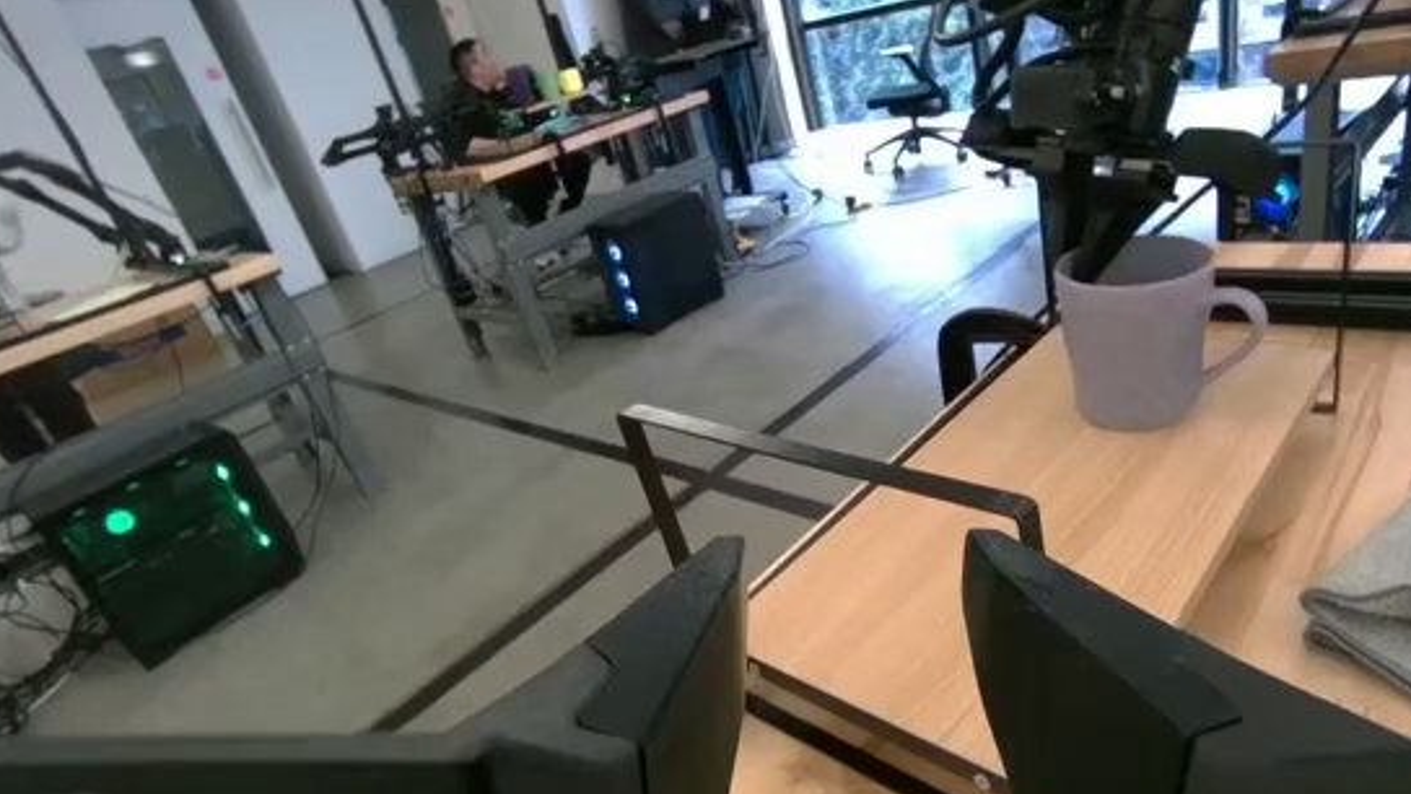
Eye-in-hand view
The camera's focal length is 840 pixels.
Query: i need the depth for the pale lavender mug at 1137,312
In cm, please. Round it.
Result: 48
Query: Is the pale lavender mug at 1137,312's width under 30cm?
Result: Yes
